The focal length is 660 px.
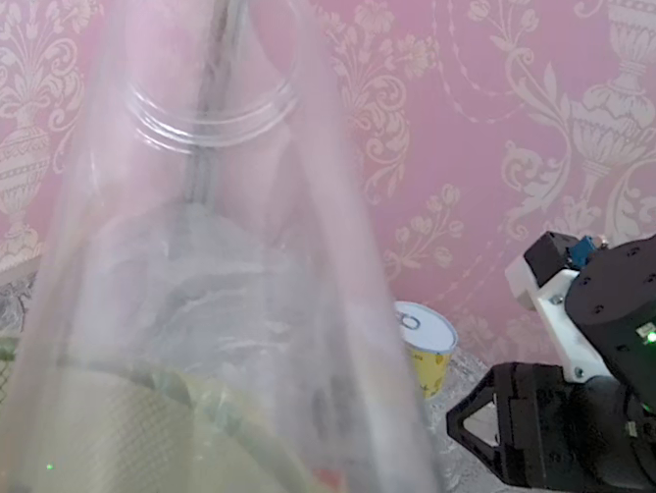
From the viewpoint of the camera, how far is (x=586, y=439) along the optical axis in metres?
0.44

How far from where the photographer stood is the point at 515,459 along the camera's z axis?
453 millimetres

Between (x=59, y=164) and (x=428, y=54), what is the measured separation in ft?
1.49

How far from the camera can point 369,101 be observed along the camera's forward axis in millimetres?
849

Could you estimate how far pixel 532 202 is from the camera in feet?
2.61

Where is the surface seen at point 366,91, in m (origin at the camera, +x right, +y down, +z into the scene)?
(0.045, -0.187, 0.846)

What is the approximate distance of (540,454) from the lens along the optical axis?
0.44m

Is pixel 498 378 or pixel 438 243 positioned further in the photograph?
pixel 438 243

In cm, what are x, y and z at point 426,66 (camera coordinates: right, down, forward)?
(11.2, -20.4, 80.0)

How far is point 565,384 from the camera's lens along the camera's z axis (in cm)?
45.1

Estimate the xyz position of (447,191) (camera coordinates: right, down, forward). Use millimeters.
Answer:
(137, -67, 839)

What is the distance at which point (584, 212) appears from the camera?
775 mm

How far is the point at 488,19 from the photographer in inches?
29.60

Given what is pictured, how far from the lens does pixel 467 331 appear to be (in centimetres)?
88.3

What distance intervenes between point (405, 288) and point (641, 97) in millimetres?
343

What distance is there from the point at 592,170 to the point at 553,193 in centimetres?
4.6

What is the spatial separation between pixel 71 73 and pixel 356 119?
0.37m

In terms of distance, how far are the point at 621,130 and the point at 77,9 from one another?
0.58 m

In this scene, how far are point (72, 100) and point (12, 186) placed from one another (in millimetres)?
113
